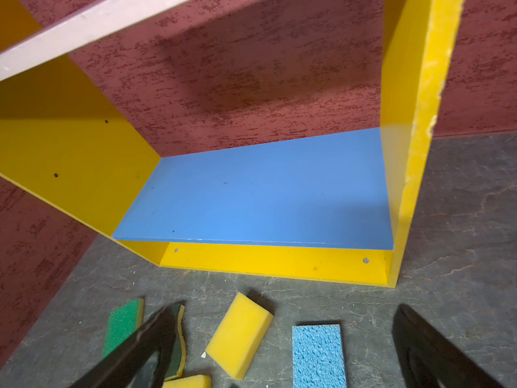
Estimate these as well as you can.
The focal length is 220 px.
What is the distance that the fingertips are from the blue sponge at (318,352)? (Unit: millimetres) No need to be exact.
about 295 millimetres
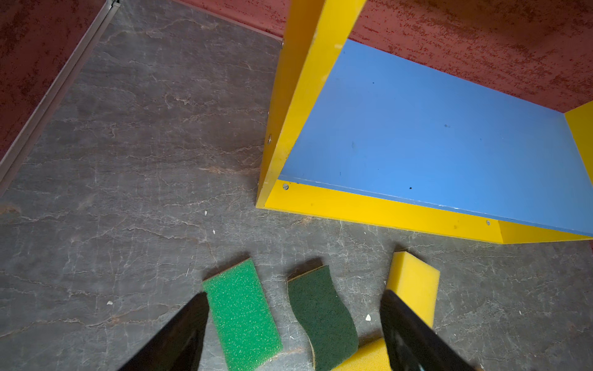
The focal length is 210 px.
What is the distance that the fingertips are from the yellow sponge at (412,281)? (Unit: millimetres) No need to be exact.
about 310 millimetres
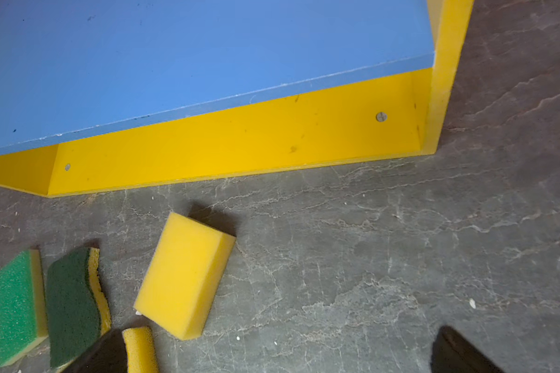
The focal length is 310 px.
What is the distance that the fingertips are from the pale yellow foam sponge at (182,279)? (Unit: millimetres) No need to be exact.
about 234 millimetres
